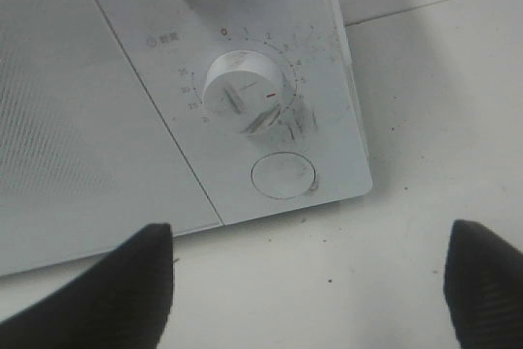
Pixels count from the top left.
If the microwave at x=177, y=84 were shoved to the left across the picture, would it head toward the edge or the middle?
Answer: The edge.
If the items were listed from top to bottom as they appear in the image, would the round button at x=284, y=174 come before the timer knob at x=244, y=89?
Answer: No.
